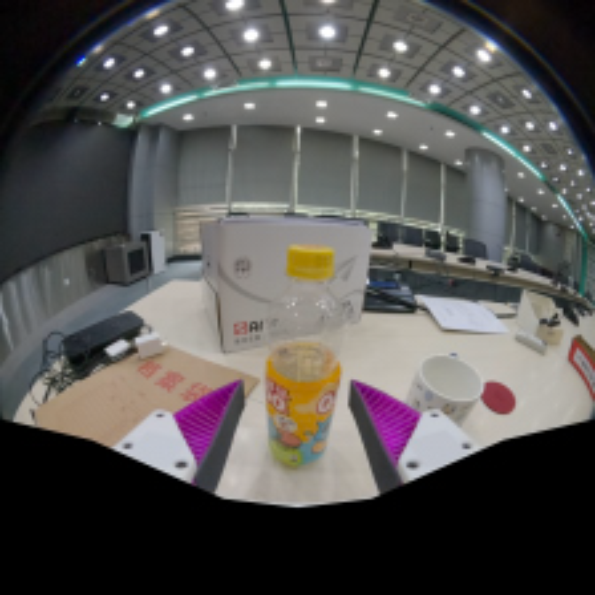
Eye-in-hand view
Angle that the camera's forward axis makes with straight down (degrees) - 70°
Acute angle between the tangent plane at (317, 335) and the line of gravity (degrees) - 8°
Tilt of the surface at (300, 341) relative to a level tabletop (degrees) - 84°
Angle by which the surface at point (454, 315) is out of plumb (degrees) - 87°
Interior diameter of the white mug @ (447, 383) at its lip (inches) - 3.5 inches
